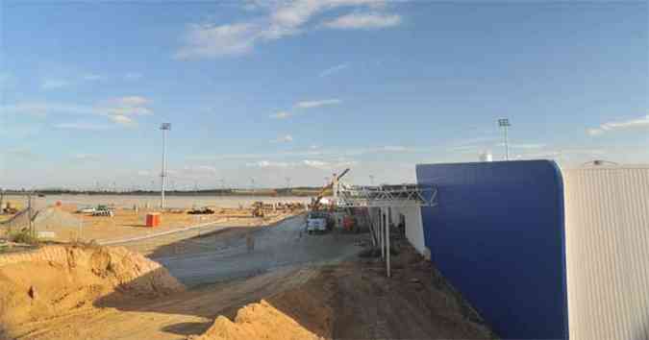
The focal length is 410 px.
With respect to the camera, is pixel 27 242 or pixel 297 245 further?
pixel 297 245

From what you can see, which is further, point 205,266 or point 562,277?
point 205,266

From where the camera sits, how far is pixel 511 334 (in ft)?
61.5

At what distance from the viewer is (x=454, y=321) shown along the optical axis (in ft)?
70.1

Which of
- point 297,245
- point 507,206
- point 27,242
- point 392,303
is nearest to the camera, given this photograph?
point 507,206

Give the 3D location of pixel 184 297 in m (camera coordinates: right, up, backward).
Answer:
(-7.52, -6.83, -21.92)

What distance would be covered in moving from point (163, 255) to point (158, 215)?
27.3 meters

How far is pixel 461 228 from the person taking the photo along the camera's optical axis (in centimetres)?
2372

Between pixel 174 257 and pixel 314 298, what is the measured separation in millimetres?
17321

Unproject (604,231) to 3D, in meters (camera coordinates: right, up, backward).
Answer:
(11.05, -2.45, -16.16)

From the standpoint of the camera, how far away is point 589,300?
1598cm

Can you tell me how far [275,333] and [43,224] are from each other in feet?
128

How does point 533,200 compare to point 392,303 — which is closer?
point 533,200

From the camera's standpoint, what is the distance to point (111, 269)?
2252 centimetres

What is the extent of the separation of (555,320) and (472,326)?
538 cm

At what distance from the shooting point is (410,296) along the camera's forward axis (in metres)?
23.8

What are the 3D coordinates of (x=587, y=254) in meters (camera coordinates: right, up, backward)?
(10.40, -3.32, -16.16)

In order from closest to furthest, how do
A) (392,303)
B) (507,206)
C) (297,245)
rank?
1. (507,206)
2. (392,303)
3. (297,245)

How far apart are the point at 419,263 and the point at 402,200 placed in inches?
202

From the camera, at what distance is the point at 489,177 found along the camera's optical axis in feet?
66.3

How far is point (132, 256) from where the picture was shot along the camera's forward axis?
78.3 ft

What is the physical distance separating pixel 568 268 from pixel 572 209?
7.59 feet

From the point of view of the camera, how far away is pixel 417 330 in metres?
19.7
